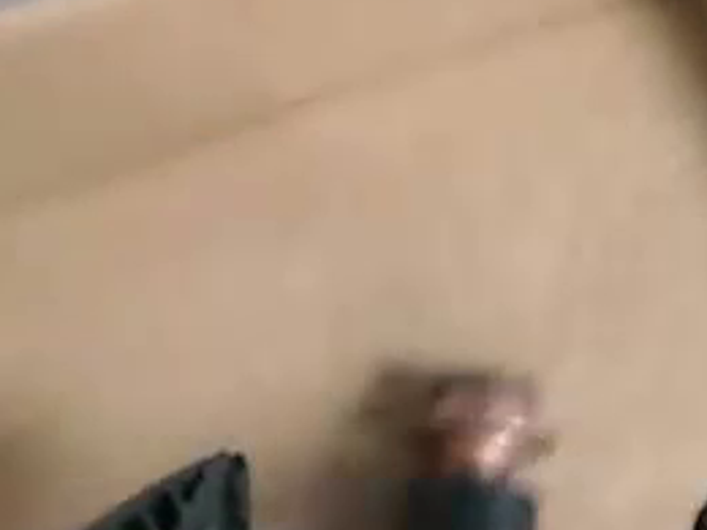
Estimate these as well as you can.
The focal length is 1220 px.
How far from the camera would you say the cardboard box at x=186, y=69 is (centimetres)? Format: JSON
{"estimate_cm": 16.6}
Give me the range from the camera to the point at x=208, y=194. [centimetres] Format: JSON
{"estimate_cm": 18.2}
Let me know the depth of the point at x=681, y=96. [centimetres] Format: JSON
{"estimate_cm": 18.8}
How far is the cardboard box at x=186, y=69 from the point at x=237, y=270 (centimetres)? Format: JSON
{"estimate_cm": 3.0}
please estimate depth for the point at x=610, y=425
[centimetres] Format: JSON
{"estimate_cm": 17.0}
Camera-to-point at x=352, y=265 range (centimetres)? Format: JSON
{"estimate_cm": 17.9}
